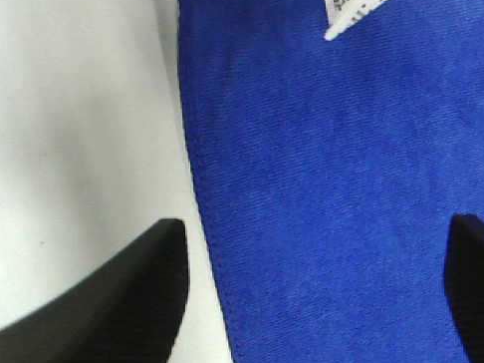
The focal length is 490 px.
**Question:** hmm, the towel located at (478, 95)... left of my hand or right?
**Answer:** right

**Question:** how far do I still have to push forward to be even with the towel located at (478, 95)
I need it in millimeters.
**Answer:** 99 mm

